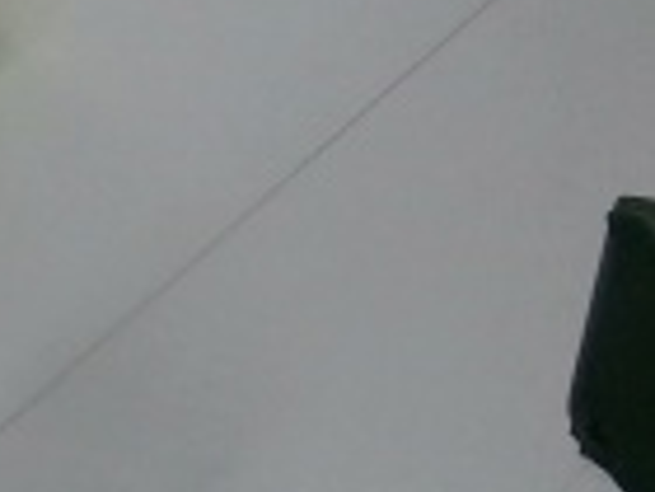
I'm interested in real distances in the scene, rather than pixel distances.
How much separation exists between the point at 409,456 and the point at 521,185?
3.35 inches

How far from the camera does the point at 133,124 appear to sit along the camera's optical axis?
0.253 meters

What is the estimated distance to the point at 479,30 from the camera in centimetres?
30.3

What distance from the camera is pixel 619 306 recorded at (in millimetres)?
101

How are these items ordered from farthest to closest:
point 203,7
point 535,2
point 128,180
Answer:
point 535,2 > point 203,7 > point 128,180

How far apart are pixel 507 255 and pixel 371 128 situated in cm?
4.7

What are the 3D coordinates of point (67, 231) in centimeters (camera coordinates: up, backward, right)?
(0.4, -22.9, -5.9)

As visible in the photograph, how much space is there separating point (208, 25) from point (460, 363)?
11.3cm

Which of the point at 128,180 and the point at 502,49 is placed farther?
the point at 502,49

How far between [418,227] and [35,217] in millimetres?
92

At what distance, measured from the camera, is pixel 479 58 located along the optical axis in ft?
0.972

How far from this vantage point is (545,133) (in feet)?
0.938

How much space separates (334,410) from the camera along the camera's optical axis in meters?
0.221

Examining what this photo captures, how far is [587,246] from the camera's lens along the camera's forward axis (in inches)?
10.50

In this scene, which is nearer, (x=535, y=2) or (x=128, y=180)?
(x=128, y=180)

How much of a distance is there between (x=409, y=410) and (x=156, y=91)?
0.103 meters

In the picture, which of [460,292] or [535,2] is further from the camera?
[535,2]

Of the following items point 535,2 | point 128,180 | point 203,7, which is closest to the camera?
point 128,180

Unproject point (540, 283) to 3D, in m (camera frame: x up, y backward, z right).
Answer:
(-0.009, -0.256, 0.048)

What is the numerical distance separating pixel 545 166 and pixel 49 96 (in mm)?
127

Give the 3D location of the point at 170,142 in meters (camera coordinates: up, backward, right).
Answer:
(0.025, -0.252, -0.039)

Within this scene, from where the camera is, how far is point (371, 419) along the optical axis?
0.731ft

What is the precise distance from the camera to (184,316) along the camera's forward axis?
22.5 cm
